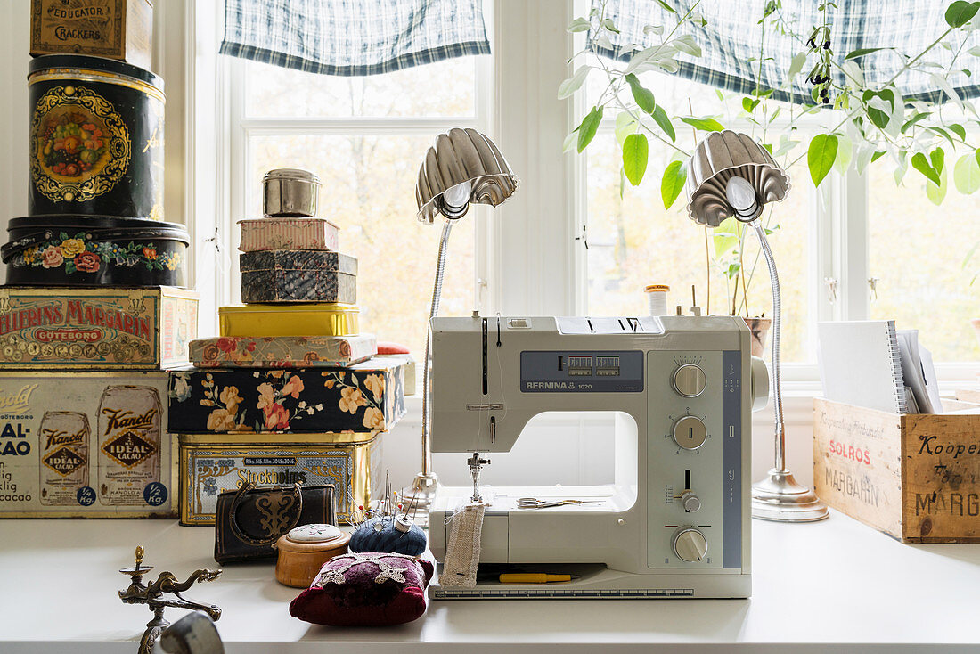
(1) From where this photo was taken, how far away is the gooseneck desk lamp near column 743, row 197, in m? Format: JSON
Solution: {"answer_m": 1.218}
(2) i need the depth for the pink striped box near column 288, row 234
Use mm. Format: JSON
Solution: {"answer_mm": 1253}
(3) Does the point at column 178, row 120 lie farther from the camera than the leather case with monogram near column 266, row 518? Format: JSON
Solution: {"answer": true}
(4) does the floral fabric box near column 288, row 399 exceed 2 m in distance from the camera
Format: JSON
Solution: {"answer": false}
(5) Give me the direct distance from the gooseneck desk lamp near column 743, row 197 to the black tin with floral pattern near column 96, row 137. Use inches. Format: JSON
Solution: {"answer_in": 35.5}
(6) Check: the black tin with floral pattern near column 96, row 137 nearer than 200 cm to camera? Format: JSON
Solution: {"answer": true}
